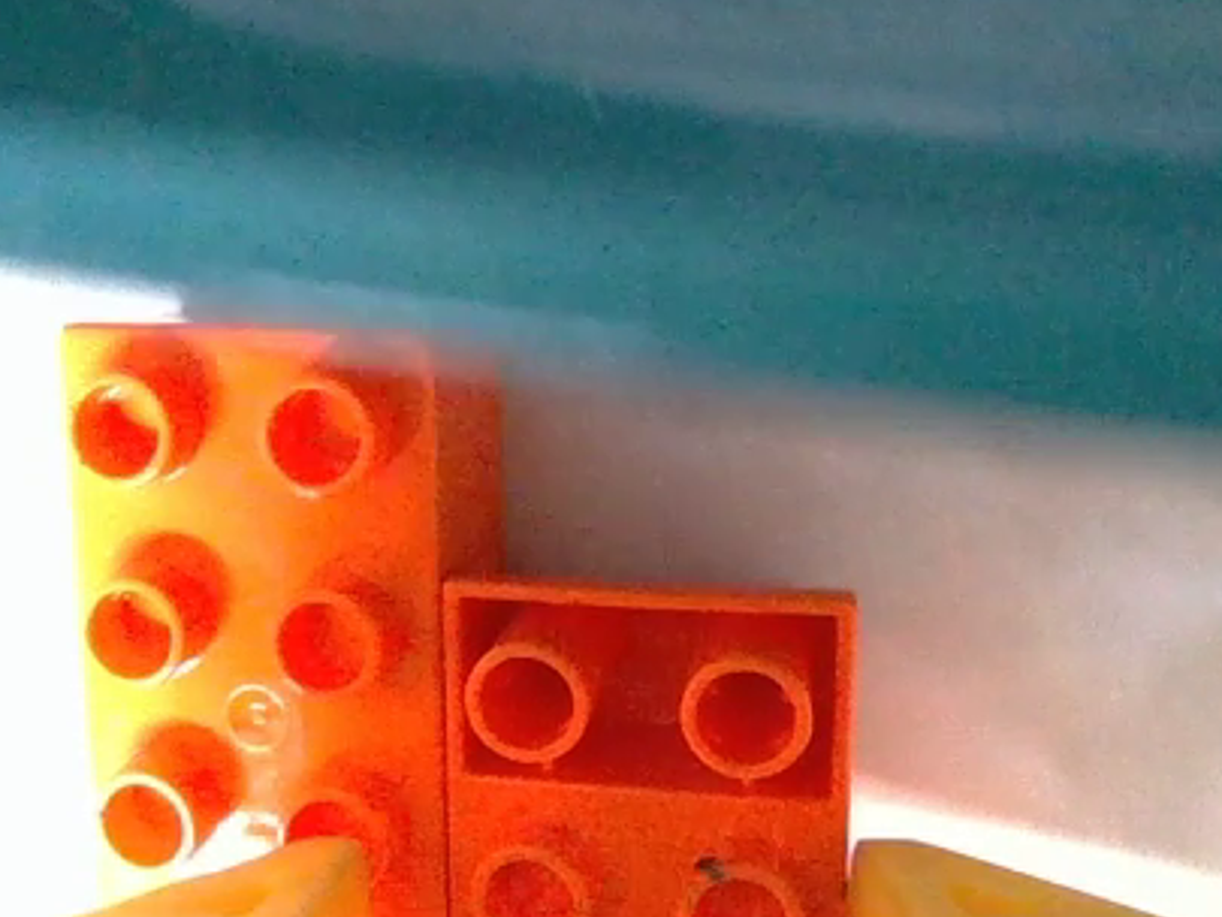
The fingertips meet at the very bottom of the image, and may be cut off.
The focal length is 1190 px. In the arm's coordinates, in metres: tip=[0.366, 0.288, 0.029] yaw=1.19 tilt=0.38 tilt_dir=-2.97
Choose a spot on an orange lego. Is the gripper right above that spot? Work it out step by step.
Orange lego: at (644, 770)
Where the gripper would land: (612, 898)
Offset right in the picture: about 0.003 m
Offset up in the picture: about 0.012 m
Picture right, in the arm's axes = (cos(yaw), sin(yaw)) = (cos(1.19), sin(1.19)) = (0.372, 0.928)
Picture up, in the arm's axes = (-sin(yaw), cos(yaw)) = (-0.928, 0.372)
Move = offset right * picture right + offset up * picture up = 0.003 * (0.372, 0.928) + 0.012 * (-0.928, 0.372) = (-0.010, 0.007) m
Target = tip + move = (0.366, 0.288) + (-0.010, 0.007) = (0.356, 0.295) m
Distance to move = sqrt((-0.010)^2 + 0.007^2) = 0.012 m
Lined up (within 0.02 m)? 0.012 < 0.02, so yes
